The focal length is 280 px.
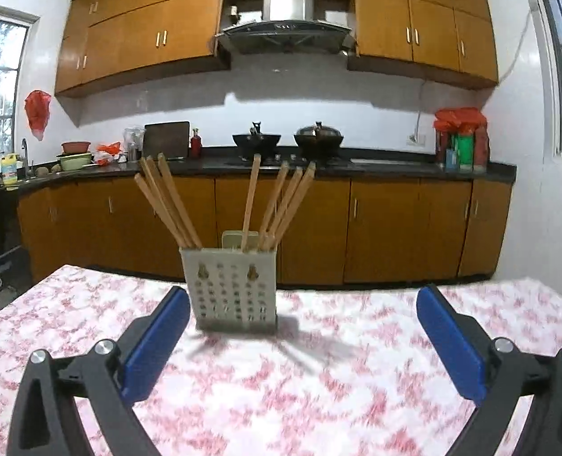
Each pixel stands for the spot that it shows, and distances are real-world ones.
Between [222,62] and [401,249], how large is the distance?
5.762ft

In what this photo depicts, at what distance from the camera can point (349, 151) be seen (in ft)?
6.44

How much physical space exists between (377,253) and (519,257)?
1.03 m

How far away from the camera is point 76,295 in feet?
1.48

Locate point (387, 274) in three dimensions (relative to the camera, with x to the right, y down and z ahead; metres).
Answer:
(0.663, 0.303, 1.628)

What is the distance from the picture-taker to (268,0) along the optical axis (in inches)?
55.14

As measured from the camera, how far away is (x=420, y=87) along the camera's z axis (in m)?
1.76

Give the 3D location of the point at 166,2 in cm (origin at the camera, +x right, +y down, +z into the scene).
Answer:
(-88.3, -160.0, 136.4)

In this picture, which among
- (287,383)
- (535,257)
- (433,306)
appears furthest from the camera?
(535,257)

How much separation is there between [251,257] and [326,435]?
0.24m

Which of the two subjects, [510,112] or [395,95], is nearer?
[510,112]

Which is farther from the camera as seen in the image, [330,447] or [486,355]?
[330,447]

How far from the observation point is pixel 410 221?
150.9 cm

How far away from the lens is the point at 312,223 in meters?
1.56

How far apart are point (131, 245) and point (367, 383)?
1.81 meters

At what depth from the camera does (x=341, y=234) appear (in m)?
1.57

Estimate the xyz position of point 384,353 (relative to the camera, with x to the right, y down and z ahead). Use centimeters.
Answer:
(14.8, 18.7, 35.3)

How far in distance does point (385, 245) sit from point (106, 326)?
4.944 ft

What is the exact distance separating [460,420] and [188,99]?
2.34 m

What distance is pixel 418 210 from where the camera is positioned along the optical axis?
1485 mm

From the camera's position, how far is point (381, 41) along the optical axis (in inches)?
54.40

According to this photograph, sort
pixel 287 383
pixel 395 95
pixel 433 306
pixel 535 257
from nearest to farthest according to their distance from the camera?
pixel 433 306 → pixel 287 383 → pixel 535 257 → pixel 395 95

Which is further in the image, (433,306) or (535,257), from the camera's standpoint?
(535,257)
